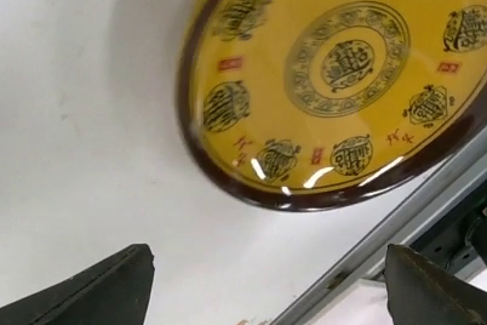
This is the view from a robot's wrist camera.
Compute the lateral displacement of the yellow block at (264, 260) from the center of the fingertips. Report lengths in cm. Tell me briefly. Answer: I can't spot any yellow block.
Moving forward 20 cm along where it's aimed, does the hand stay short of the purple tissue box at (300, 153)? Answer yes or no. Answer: This image doesn't seem to have a purple tissue box in it.
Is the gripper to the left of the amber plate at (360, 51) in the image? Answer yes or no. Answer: yes
